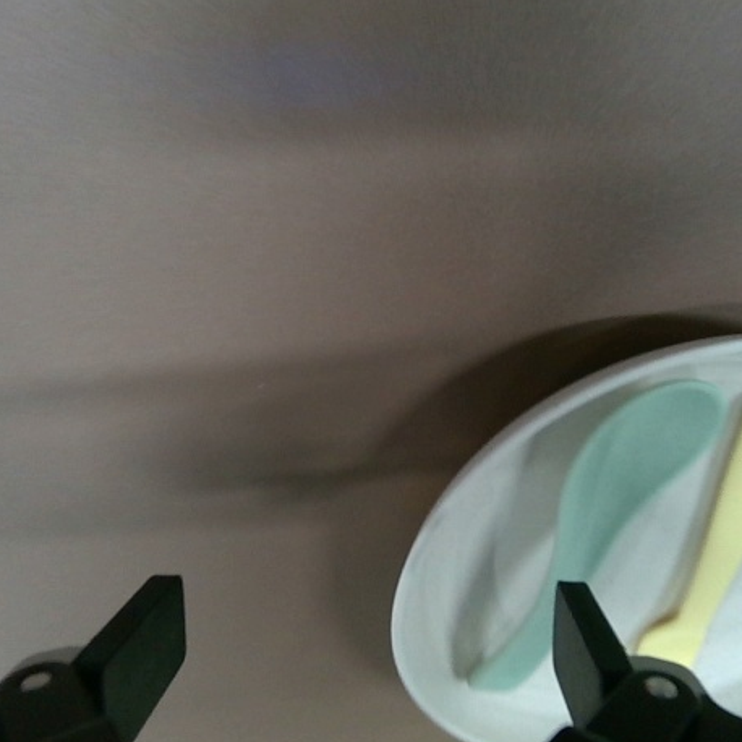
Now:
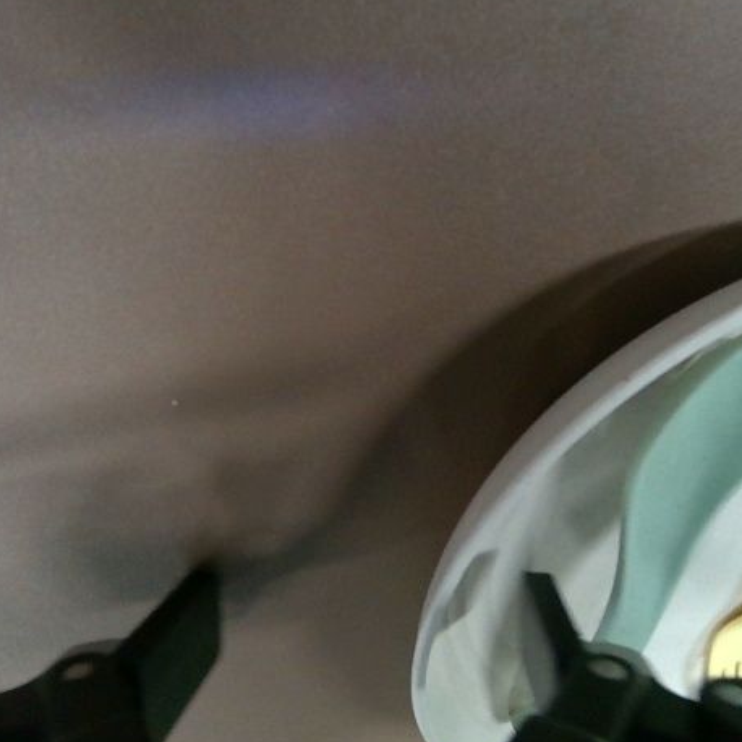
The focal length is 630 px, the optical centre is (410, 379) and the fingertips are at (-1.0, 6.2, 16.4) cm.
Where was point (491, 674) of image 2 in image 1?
[454, 636]
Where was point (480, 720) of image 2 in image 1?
[444, 674]
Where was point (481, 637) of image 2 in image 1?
[449, 602]
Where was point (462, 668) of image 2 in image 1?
[433, 628]
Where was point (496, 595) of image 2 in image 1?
[466, 564]
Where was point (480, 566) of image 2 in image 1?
[452, 536]
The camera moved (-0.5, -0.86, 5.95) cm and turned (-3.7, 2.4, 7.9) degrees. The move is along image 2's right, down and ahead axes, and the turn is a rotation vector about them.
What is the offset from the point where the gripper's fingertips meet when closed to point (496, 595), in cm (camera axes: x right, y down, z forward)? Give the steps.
Same point in image 1: (466, 564)
Lens distortion: small
With the camera's turn undone = (466, 564) rotated by (3.7, -2.4, -7.9) degrees = (460, 513)
Shift in y = 513 - 595 = -82 px
Pixels from centre = 513 - 379 = 134 px
Depth = (focal length × move down - pixels from centre × move ahead) / shift = (630 × (-0.86) - 134 × 5.95) / (-82) = (-541.8 - 797.3) / (-82) = -1339.1 / (-82) = 16.3 cm
Right of the camera = (x - centre x) × depth / focal length = (496 - 410) × 16.3 / 630 = 2.2 cm
Down from the camera = (y - centre y) × depth / focal length = (595 - 379) × 16.3 / 630 = 5.6 cm
Offset = (right, down, depth) - fingertips = (2.2, 5.6, 16.3) - (-1.0, 6.2, 16.4) = (3.2, -0.6, -0.1) cm
Between the fingers? maybe
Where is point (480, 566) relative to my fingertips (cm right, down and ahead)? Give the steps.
Same point in image 1: (452, 536)
Lens distortion: small
With the camera's turn undone = (452, 536) rotated by (3.7, -2.4, -7.9) degrees = (443, 488)
Shift in y = 488 - 566 = -78 px
Pixels from centre = 488 - 379 = 109 px
Depth = (focal length × move down - pixels from centre × move ahead) / shift = (630 × (-0.86) - 109 × 5.95) / (-78) = (-541.8 - 648.55) / (-78) = -1190.35 / (-78) = 15.3 cm
Right of the camera = (x - centre x) × depth / focal length = (480 - 410) × 15.3 / 630 = 1.7 cm
Down from the camera = (y - centre y) × depth / focal length = (566 - 379) × 15.3 / 630 = 4.5 cm
Offset = (right, down, depth) - fingertips = (1.7, 4.5, 15.3) - (-1.0, 6.2, 16.4) = (2.7, -1.7, -1.1) cm
Between the fingers? maybe
